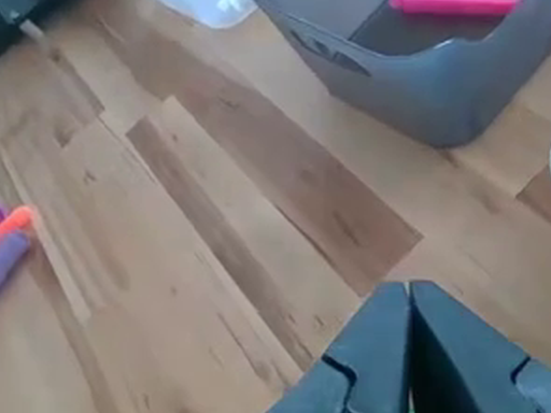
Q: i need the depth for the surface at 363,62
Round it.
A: Approximately 28 centimetres
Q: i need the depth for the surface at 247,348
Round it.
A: Approximately 31 centimetres
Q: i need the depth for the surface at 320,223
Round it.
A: Approximately 33 centimetres
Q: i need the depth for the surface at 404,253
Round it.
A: Approximately 30 centimetres
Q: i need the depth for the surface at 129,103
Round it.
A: Approximately 47 centimetres
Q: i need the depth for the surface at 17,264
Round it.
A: Approximately 43 centimetres
